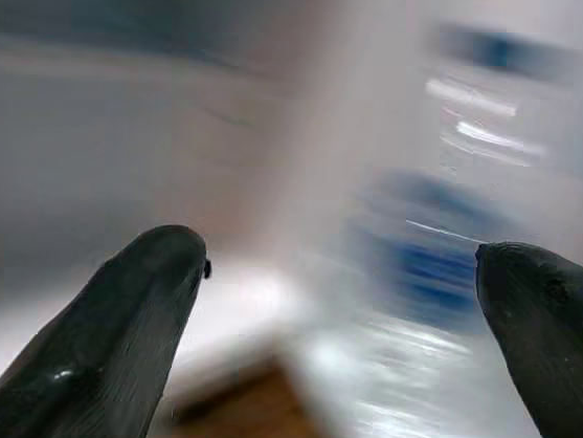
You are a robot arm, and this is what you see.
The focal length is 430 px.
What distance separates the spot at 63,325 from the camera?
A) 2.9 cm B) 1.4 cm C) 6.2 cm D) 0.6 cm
C
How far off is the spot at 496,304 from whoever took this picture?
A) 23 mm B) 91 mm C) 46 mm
B
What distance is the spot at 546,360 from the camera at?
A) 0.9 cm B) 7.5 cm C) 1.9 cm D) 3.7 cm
B
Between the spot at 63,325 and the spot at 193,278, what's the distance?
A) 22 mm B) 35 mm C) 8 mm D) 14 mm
B
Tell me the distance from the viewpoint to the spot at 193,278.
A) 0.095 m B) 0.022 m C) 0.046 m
A
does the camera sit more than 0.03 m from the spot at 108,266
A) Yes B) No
A
